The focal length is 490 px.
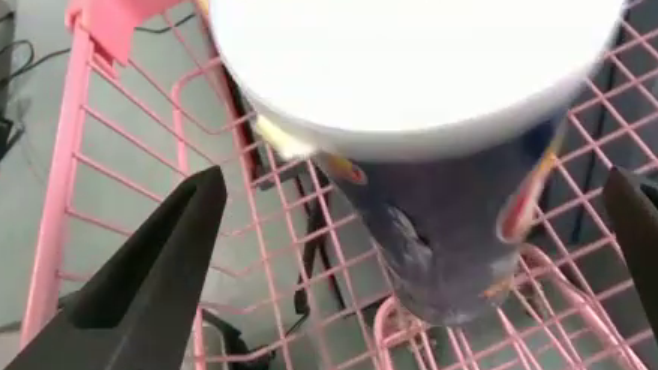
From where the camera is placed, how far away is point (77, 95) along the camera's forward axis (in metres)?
0.227

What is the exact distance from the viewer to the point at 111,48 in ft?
0.851

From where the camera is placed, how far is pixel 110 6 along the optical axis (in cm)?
26.1

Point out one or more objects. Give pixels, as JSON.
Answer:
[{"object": "can lid", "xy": [421, 21]}]

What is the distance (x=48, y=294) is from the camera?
172 mm

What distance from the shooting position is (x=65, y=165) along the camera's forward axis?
0.203 metres
